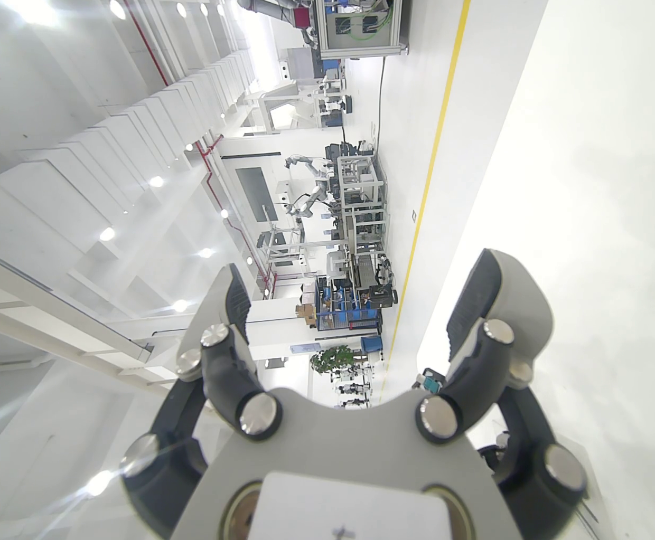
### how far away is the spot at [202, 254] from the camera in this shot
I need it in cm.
865.2

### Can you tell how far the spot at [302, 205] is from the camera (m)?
4.082

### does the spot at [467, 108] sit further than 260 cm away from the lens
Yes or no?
No

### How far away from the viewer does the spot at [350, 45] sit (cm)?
223.4

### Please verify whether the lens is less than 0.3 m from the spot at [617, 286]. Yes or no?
Yes

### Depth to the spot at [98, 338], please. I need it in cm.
570.2

